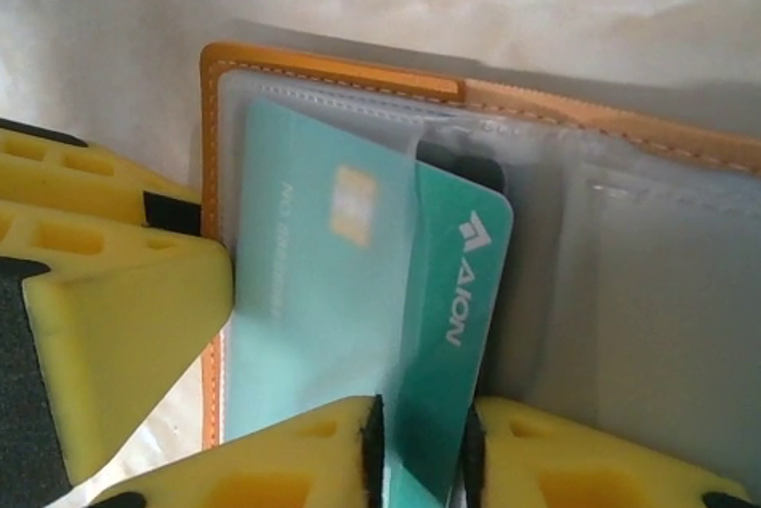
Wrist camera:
Operator: Compute the depth of the teal-green card at (454,281) in camera coordinates. [centimeters] Just the number.
Robot: 8.4
Operator: Report the teal-green card at (454,281)'s offset above or below the gripper's aim line in the gripper's own frame. [centimeters]
Robot: up 2.5
Operator: how much to nudge the hand left or right for the teal-green card at (454,281)
[centimeters]
Robot: right 0.4
